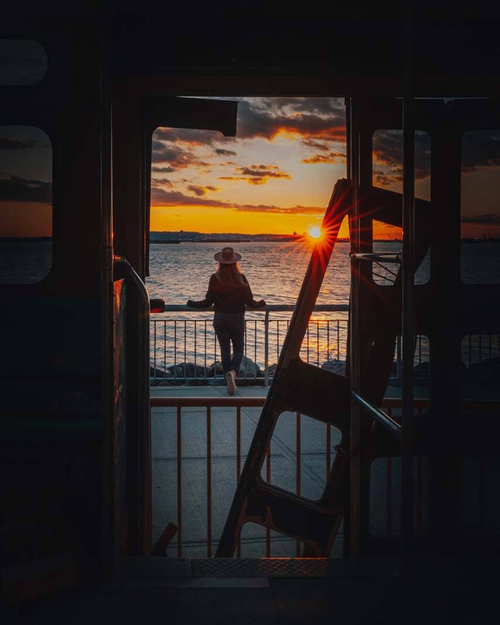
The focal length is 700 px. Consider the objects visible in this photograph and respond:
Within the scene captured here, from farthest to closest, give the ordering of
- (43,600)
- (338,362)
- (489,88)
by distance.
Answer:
(338,362) > (489,88) > (43,600)

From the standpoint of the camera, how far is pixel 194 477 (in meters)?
6.15

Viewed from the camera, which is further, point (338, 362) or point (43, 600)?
point (338, 362)

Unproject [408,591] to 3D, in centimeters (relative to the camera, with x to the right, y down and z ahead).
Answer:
(77, 136, 338)

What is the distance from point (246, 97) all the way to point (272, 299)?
1536 inches

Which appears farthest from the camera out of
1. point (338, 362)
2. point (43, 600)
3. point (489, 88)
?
point (338, 362)

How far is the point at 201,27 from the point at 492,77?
1650 millimetres

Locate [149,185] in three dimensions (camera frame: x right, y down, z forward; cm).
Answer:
(-65, -83, 453)

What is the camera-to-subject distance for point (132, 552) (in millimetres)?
4102

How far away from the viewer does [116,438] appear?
11.5 ft

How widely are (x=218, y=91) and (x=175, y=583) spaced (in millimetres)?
2667

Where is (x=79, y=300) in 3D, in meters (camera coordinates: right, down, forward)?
(-0.89, -0.06, 3.65)

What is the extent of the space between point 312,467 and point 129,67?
13.1 feet

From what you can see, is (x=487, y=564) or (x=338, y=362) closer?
(x=487, y=564)

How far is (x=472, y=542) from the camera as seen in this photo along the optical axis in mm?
4184

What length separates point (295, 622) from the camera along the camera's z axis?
3084 millimetres

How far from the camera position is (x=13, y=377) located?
3682 millimetres

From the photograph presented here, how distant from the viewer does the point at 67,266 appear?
12.1ft

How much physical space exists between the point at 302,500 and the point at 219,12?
109 inches

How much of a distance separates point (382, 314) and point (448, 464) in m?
0.98

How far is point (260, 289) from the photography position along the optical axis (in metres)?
51.0

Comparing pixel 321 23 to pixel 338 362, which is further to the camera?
pixel 338 362

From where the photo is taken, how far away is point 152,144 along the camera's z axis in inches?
180
